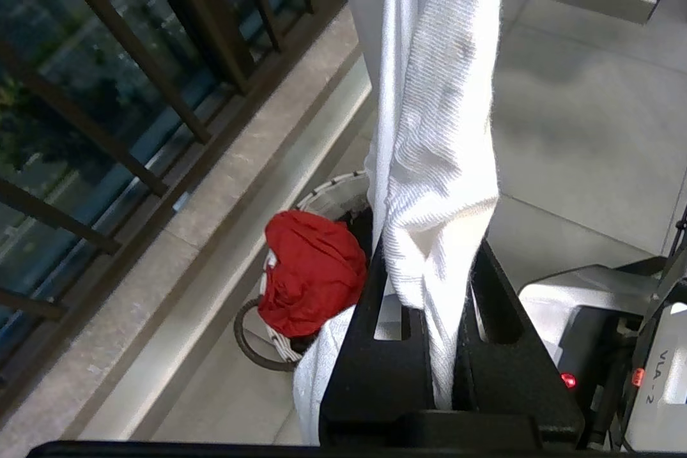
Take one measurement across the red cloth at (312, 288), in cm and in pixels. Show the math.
Actual size ≈ 19.4 cm
Opposite edges: (308, 334), (319, 216)
Size in the image = √((319 - 308)² + (334 - 216)²) = 119 px
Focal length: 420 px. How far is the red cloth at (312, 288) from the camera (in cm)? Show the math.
Depth = focal length × actual size / size in the image = 420 × 19.4 / 119 = 68.5 cm
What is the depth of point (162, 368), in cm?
86.7
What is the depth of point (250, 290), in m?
1.022
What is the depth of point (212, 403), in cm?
93.5
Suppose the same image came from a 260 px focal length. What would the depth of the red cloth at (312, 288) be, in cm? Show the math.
Depth = focal length × actual size / size in the image = 260 × 19.4 / 119 = 42.4 cm
